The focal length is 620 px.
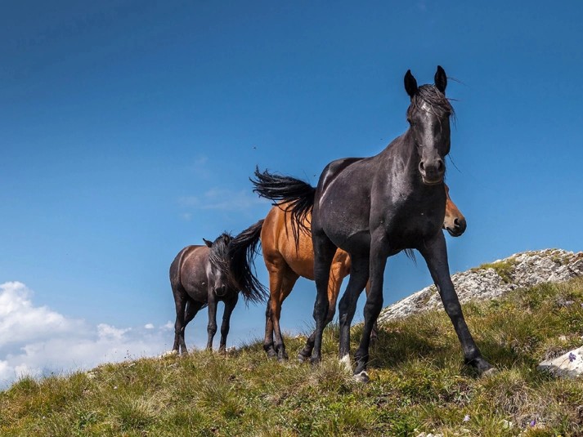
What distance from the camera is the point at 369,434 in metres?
5.75

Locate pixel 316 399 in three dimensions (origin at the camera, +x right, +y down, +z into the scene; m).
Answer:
(0.28, 1.96, 6.74)

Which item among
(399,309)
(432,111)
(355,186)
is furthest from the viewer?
(399,309)

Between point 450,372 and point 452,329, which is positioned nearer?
point 450,372

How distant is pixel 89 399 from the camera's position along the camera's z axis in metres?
8.68

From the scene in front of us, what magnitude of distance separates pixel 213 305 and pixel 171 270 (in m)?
3.24

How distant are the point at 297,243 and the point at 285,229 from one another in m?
0.82

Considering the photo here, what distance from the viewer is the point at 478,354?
674 cm

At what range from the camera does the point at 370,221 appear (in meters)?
7.26

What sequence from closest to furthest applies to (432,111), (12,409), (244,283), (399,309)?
(432,111)
(12,409)
(244,283)
(399,309)

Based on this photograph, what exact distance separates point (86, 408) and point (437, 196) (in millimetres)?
5305

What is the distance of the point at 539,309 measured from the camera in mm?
8737

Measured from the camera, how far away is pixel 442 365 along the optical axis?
7080mm

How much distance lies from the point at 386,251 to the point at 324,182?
2.07 meters

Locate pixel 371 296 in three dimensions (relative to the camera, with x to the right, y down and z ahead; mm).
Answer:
(948, 928, 7334)

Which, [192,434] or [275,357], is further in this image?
[275,357]

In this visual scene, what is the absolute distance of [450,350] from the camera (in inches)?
307

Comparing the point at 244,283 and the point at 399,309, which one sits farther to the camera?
the point at 399,309

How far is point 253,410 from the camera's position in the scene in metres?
6.87

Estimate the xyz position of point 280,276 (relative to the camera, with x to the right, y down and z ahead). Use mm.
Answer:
(-196, 1073, 11489)

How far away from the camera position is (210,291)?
47.9 feet

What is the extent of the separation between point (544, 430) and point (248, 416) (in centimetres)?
305

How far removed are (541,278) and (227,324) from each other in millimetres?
8908
